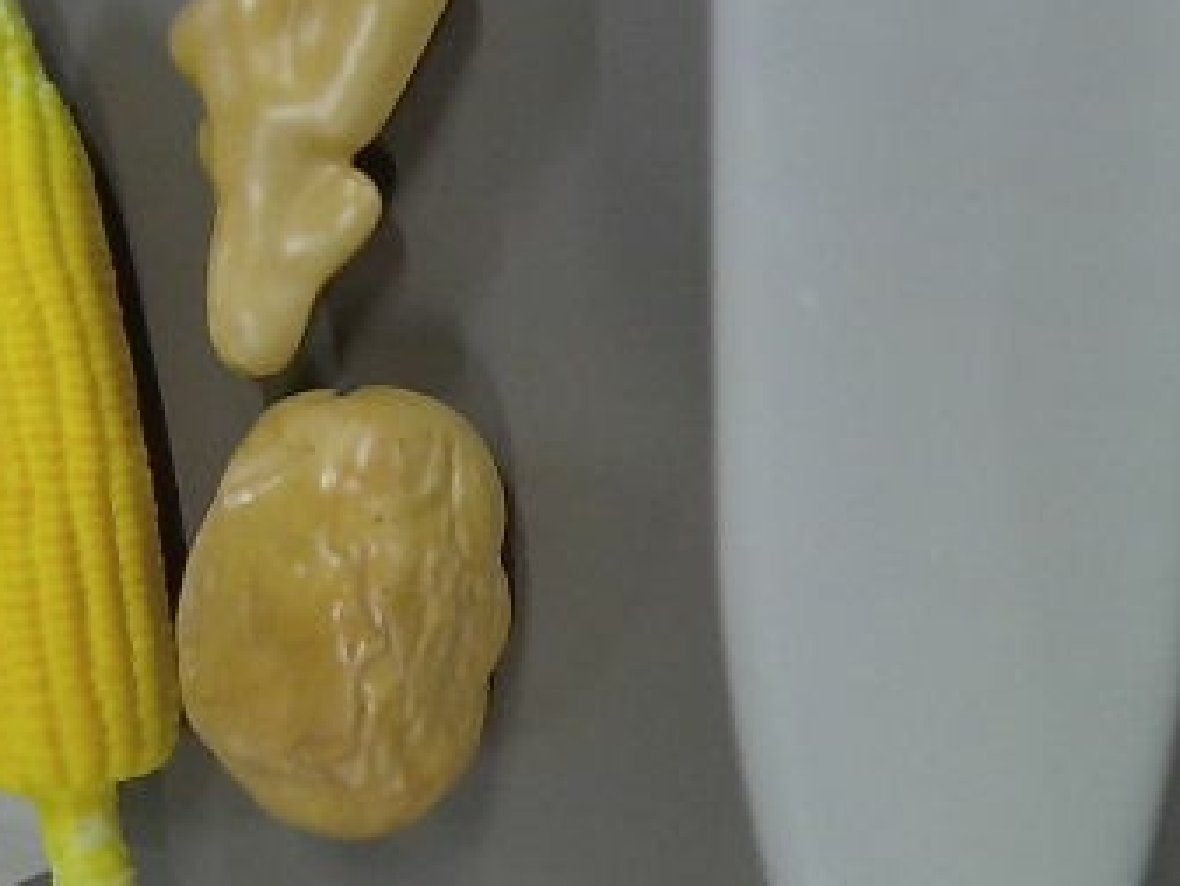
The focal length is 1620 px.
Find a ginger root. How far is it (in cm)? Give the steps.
Location: (295, 50)
Endpoints: (177, 22), (419, 58)
Size in pixels = √((419 − 177)² + (58 − 22)²) = 245 px
Physical size ≈ 5.0 cm
Depth = focal length × physical size ÷ size in pixels = 1620 × 5.0 ÷ 245 = 33.1 cm
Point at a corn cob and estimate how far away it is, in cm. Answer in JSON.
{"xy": [33, 530], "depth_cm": 34.1}
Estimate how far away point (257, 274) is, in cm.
33.3
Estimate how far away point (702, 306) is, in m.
0.323
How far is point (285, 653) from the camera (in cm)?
30.8
